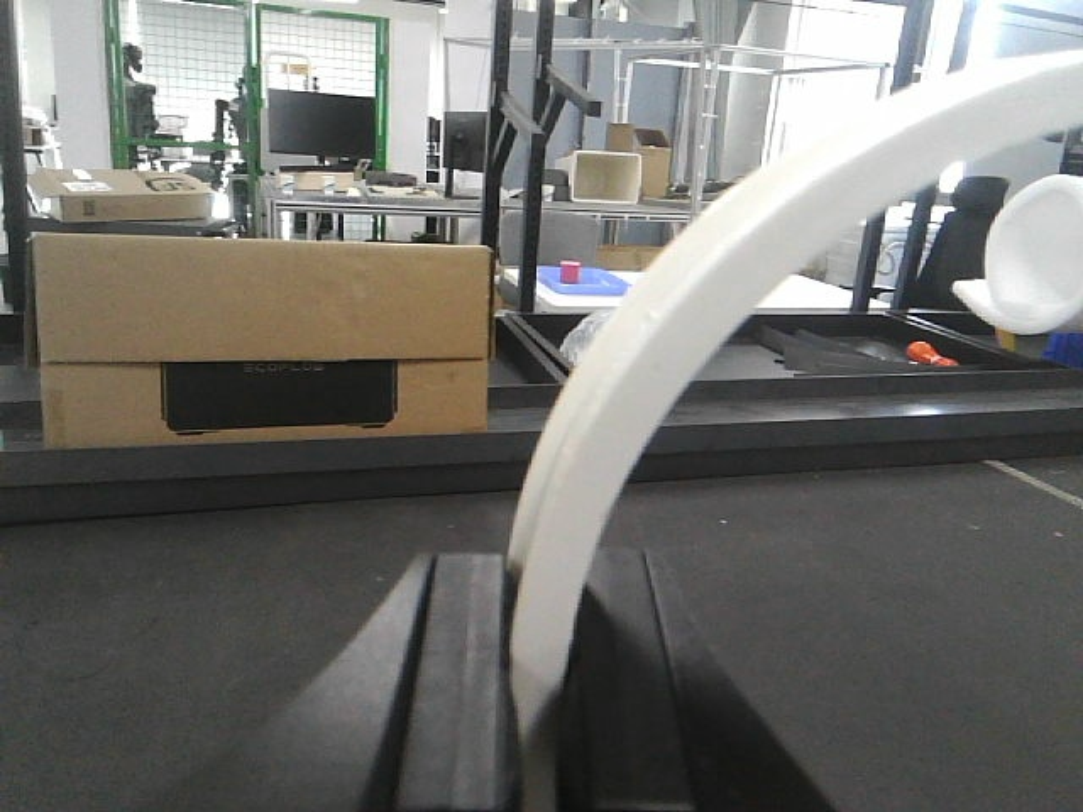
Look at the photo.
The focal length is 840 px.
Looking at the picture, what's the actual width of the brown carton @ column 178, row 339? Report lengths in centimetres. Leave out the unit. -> 21.8
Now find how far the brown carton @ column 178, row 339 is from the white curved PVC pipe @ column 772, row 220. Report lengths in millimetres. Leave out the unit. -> 886
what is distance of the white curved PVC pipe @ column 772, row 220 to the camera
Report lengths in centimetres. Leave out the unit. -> 8.7
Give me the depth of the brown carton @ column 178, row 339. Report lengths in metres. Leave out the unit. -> 0.885
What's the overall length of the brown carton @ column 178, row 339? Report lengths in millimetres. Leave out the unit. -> 450
